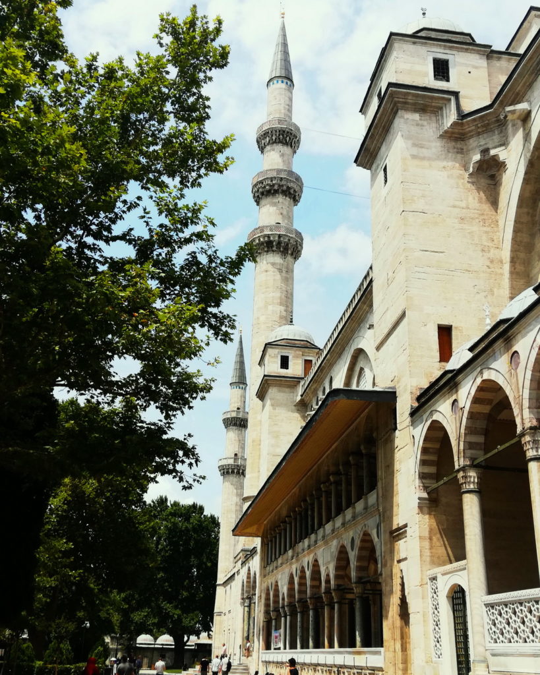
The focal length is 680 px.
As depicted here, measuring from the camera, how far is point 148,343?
11.9m

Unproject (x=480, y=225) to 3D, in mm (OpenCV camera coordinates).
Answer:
(5119, -2727, 16594)

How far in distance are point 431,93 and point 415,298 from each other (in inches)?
222

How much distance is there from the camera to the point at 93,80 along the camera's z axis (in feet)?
43.6

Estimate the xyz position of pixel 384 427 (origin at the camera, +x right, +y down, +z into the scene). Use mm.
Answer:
(2715, 2142, 16281)

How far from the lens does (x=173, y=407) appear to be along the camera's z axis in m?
12.8

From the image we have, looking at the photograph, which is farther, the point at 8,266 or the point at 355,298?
the point at 355,298

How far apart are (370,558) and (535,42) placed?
13553mm

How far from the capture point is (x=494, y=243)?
1647cm

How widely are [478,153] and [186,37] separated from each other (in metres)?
7.53

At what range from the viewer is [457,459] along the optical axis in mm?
12453

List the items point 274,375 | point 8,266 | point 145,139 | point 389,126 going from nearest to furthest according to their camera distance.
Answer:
point 8,266
point 145,139
point 389,126
point 274,375

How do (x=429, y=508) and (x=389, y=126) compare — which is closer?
(x=429, y=508)

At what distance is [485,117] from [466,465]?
9.00m

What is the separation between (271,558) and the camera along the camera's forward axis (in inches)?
1233

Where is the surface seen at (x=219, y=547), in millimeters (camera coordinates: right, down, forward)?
(-4036, 16916, 55094)

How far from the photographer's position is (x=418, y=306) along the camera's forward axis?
1535 cm

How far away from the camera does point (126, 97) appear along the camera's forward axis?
13.2 metres

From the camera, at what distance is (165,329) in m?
11.8

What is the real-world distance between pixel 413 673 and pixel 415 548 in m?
2.33

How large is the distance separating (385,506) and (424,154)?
8.61 meters

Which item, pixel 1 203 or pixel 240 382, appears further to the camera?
pixel 240 382

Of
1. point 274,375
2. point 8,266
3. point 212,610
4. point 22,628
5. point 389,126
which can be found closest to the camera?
point 8,266
